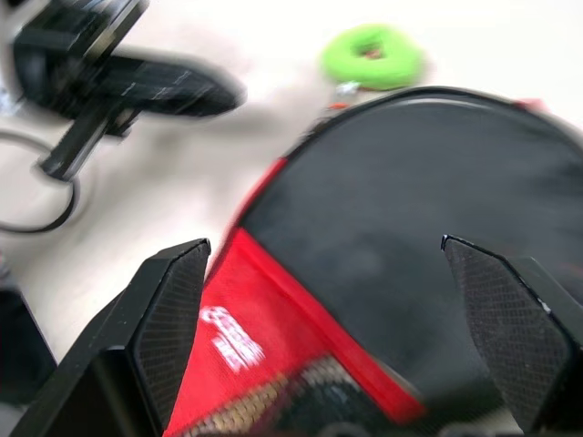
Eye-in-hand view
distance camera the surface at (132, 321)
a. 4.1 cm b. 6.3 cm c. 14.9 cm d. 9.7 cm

b.

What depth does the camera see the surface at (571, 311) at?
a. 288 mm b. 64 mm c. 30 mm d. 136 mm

b.

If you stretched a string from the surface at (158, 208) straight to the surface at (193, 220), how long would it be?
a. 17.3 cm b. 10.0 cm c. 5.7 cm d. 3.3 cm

d.

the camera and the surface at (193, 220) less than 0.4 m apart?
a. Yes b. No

a.

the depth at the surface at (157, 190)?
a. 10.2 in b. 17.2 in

a.

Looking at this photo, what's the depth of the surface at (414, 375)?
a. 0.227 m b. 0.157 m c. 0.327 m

b.

